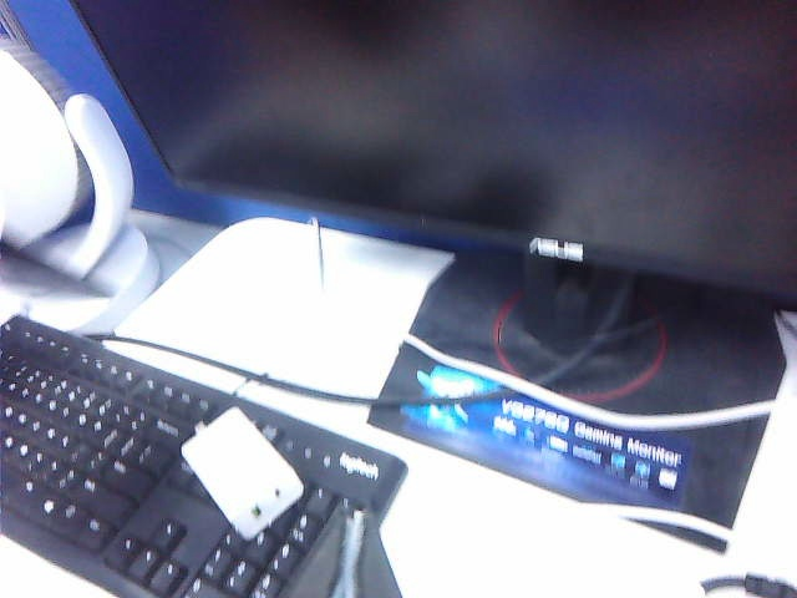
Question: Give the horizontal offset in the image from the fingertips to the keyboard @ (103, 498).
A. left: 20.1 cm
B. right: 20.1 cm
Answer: A. left: 20.1 cm

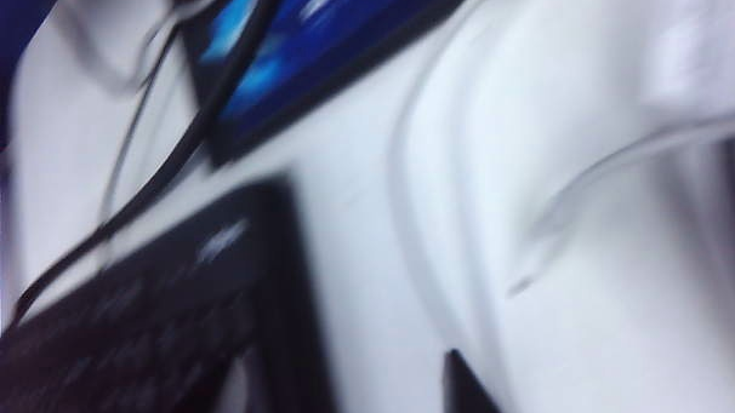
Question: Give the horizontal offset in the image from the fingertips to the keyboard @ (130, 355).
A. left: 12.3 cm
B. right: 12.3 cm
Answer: A. left: 12.3 cm

